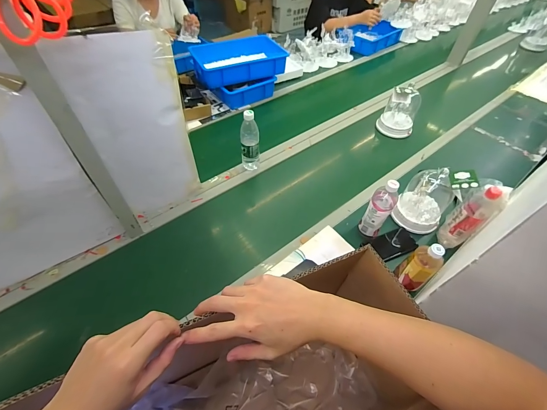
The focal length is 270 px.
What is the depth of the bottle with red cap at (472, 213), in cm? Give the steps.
Edge pixels: (438, 243), (503, 188)
Actual span: about 24.1 cm
Span in pixels = sqrt((503 - 438)^2 + (243 - 188)^2) = 85 px
Depth = focal length * actual span / span in pixels = 270 * 24.1 / 85 = 76.6 cm
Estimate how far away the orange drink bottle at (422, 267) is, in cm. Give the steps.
Edge pixels: (401, 284), (442, 245)
Actual span: about 14.2 cm
Span in pixels = sqrt((442 - 401)^2 + (284 - 245)^2) = 57 px
Depth = focal length * actual span / span in pixels = 270 * 14.2 / 57 = 67.3 cm
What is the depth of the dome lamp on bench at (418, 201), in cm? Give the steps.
Edge pixels: (446, 167), (409, 232)
Actual span: about 22.8 cm
Span in pixels = sqrt((446 - 409)^2 + (232 - 167)^2) = 75 px
Depth = focal length * actual span / span in pixels = 270 * 22.8 / 75 = 82.1 cm
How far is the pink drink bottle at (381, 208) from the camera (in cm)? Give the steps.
Edge pixels: (395, 180), (364, 235)
Actual span: about 18.3 cm
Span in pixels = sqrt((395 - 364)^2 + (235 - 180)^2) = 63 px
Depth = focal length * actual span / span in pixels = 270 * 18.3 / 63 = 78.4 cm
